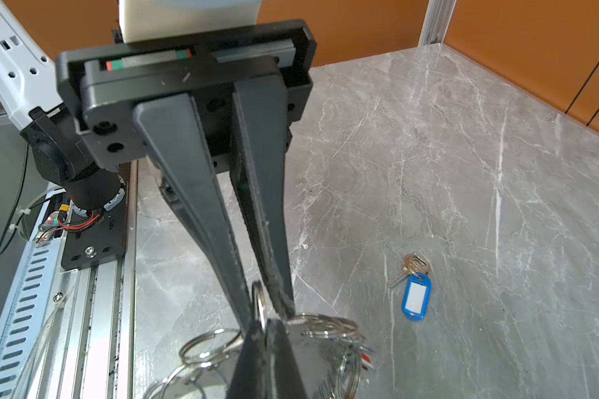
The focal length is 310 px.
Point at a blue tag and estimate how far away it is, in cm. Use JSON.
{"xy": [416, 298], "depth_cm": 31.8}
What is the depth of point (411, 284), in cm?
32.9
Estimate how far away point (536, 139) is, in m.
0.487
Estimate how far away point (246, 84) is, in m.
0.119
